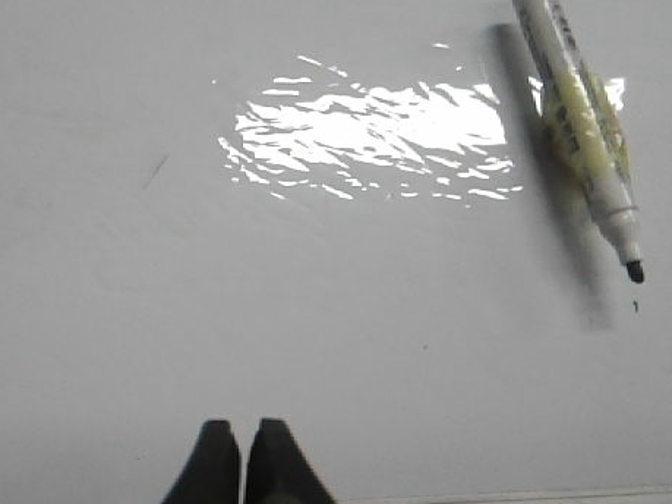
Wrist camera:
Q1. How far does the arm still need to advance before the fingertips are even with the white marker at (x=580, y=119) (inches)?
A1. 6.7 inches ahead.

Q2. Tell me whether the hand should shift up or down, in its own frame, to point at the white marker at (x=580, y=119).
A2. Go up.

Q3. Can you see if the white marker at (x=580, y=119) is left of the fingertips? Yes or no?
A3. no

